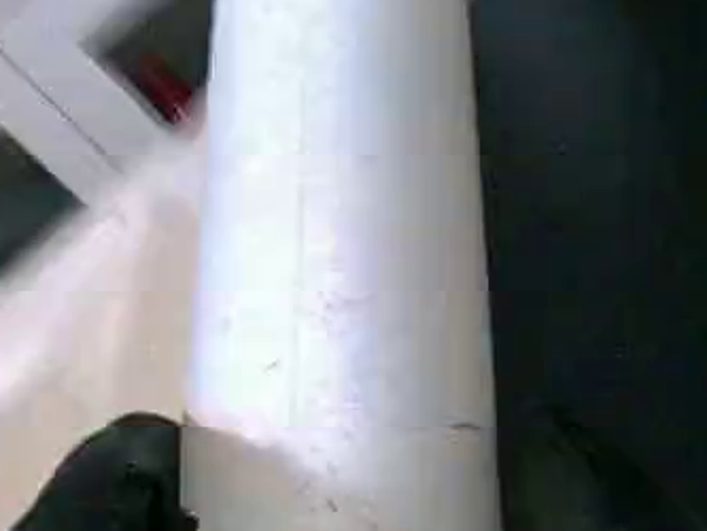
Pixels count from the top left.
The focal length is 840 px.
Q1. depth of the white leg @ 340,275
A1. ~9.1 cm

